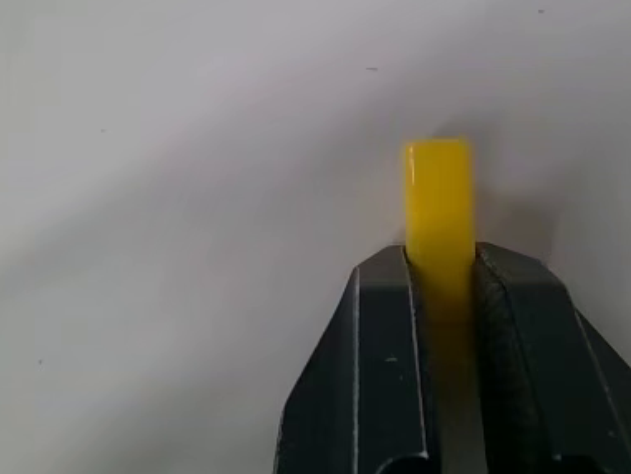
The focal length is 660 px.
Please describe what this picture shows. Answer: The picture shows a smooth yellow object held between two dark gripper jaws against a whitish surface.
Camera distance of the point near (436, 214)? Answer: 9.1 centimetres
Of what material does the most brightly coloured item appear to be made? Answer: Apparently plastic
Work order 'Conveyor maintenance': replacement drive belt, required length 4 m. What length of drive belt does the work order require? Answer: 4 m
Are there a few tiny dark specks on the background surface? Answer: Yes, there are.
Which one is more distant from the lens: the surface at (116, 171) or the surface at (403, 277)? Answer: the surface at (116, 171)
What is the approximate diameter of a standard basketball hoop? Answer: A standard basketball hoop has an inner diameter of approximately 45 centimetres, or 18 inches.
